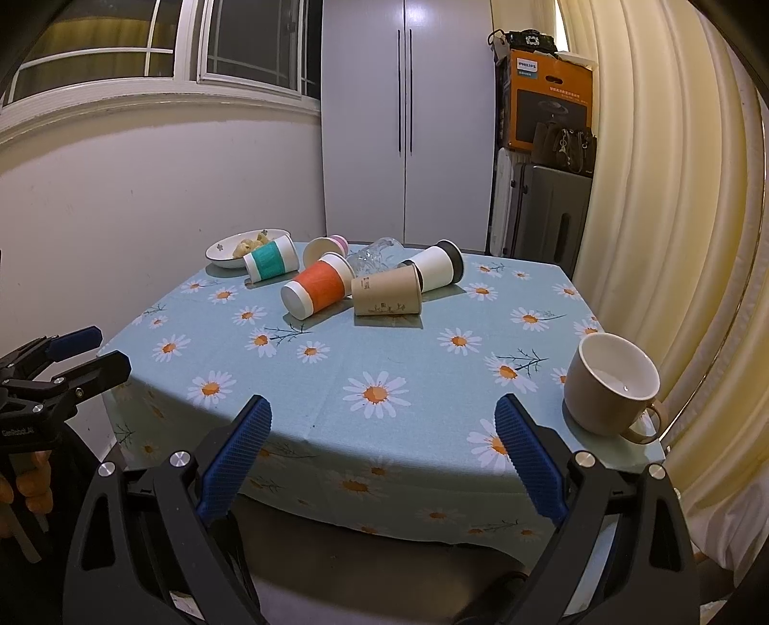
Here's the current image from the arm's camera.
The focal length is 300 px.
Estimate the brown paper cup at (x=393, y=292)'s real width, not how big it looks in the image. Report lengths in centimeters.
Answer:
Best guess: 5.6 cm.
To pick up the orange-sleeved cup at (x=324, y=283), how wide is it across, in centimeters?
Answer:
6.0 cm, roughly.
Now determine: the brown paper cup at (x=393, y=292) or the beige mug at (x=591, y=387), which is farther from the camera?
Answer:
The brown paper cup, by depth.
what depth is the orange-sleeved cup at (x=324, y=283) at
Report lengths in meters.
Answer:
The orange-sleeved cup at (x=324, y=283) sits about 0.396 m away.
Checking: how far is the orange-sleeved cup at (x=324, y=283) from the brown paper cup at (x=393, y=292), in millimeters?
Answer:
Straight line: 96 mm.
